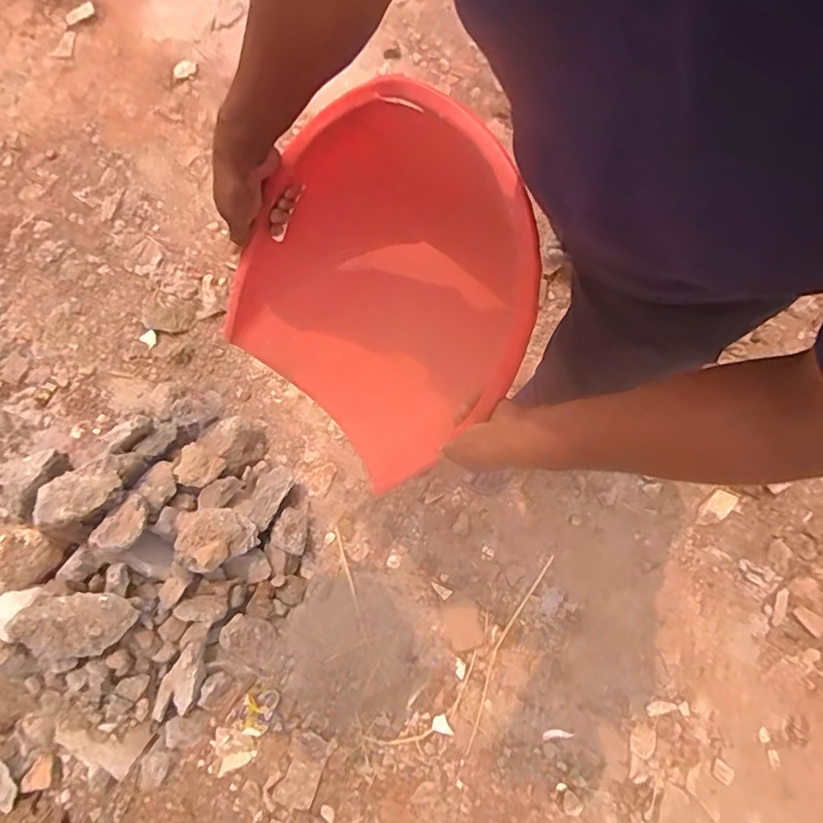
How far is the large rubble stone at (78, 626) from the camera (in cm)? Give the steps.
Edges: (5, 625), (133, 625)
Actual span ≈ 12.5 cm
Span in the image = 133 - 5 = 128 px
Focal length ≈ 540 px
Distance = focal length * actual span / span in the image = 540 * 12.5 / 128 = 52.7 cm
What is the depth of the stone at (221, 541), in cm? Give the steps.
Edges: (174, 541), (260, 541)
Actual span ≈ 9.2 cm
Span in the image = 260 - 174 = 86 px
Distance = focal length * actual span / span in the image = 540 * 9.2 / 86 = 57.8 cm
